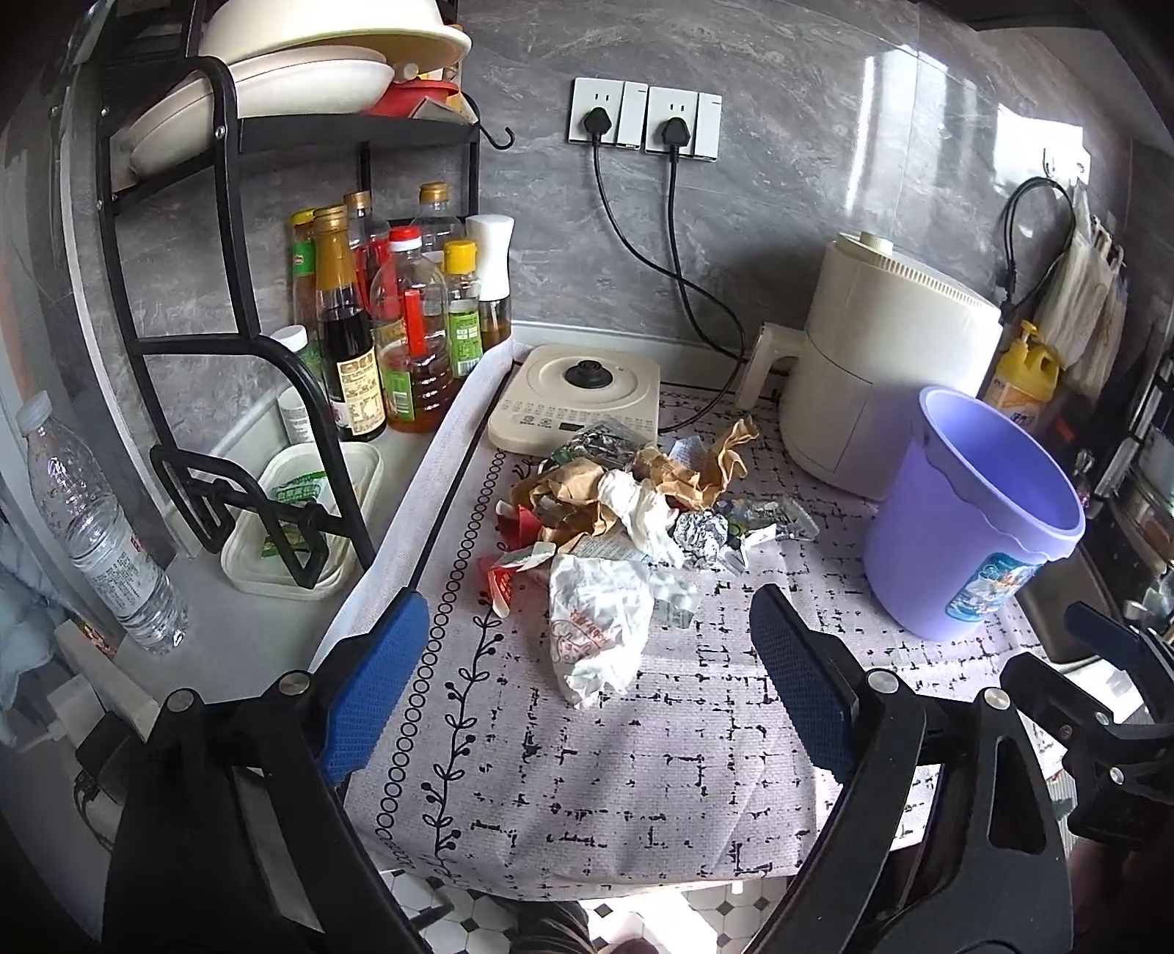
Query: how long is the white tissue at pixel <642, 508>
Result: 8.9 cm
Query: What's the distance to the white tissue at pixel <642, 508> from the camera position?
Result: 34.3 cm
